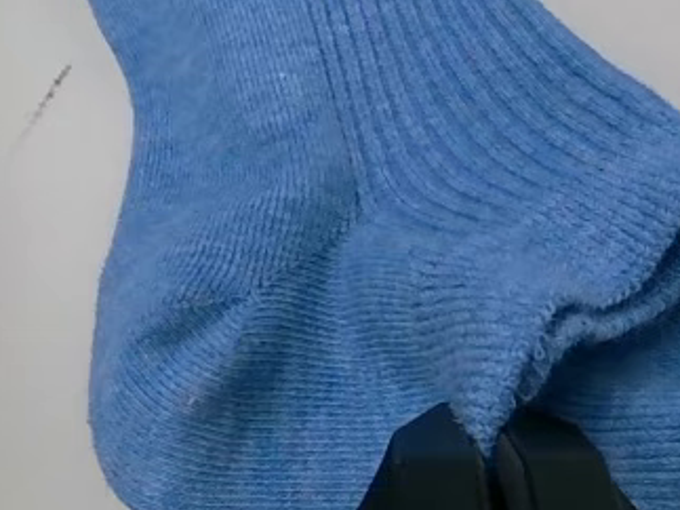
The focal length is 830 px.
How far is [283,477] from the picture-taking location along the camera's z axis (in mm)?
107

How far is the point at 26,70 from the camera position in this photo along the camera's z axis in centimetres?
19.4

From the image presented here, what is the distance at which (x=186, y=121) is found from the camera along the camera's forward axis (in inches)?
6.03

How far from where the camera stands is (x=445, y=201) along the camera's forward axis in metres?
0.125

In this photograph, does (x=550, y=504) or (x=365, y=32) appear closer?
(x=550, y=504)

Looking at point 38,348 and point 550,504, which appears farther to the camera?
point 38,348

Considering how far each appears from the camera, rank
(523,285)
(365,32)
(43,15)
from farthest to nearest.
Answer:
(43,15), (365,32), (523,285)

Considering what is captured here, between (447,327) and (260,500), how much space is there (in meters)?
0.033

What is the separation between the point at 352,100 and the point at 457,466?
8.3 centimetres

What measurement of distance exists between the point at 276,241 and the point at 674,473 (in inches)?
2.45

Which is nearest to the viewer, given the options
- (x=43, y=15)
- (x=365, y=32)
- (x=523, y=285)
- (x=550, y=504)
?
(x=550, y=504)

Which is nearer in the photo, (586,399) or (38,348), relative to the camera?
(586,399)

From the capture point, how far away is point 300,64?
148 millimetres

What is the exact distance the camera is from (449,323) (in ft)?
0.325

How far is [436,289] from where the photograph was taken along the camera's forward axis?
10.4cm

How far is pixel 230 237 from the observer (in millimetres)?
121

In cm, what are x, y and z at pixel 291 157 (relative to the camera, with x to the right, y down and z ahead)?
(-0.8, -1.5, 13.3)

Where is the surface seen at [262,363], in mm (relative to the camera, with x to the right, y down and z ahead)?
(-11, 15, 112)

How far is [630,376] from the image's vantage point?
9.9 cm

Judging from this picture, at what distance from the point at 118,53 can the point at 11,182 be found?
0.035m

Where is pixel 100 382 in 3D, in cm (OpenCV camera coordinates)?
(-3.3, 1.8, 11.6)

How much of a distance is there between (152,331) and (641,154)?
7.1cm
